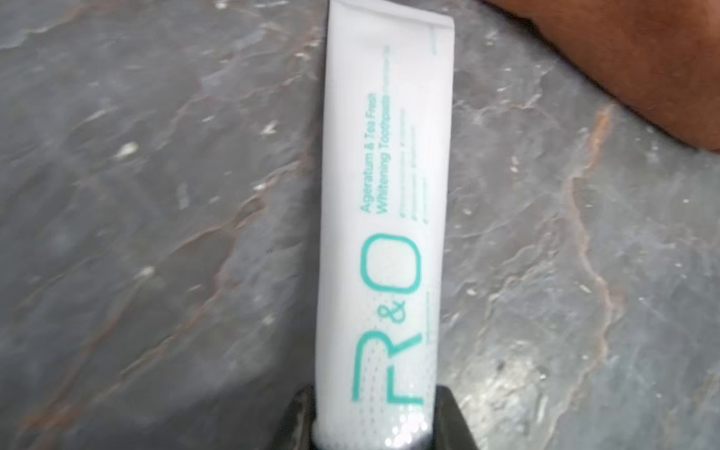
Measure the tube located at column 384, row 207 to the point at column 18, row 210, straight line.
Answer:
The vector from the tube located at column 384, row 207 to the point at column 18, row 210 has a length of 98 mm.
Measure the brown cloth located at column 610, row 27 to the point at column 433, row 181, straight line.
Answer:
The vector from the brown cloth located at column 610, row 27 to the point at column 433, row 181 has a length of 100 mm.
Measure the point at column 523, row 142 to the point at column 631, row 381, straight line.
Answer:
The vector from the point at column 523, row 142 to the point at column 631, row 381 has a length of 85 mm.
